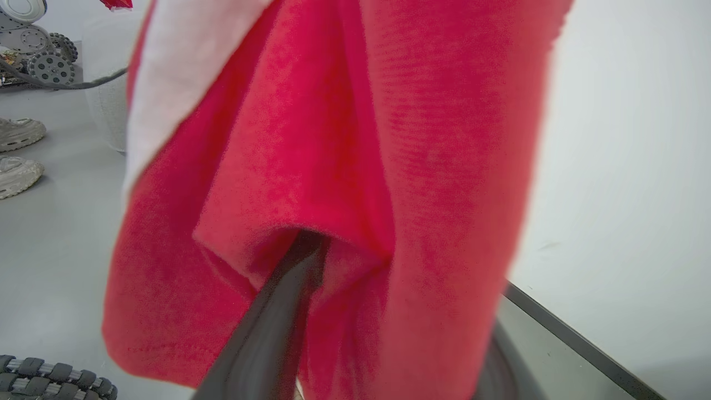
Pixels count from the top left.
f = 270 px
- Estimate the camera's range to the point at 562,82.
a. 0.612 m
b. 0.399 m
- b. 0.399 m
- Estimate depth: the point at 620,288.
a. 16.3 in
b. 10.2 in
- a. 16.3 in
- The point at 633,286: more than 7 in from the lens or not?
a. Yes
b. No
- a. Yes
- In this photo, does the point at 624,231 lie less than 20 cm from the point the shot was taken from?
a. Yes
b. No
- b. No
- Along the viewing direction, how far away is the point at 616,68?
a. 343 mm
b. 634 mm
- a. 343 mm
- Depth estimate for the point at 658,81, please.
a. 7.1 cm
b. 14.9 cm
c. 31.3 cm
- c. 31.3 cm
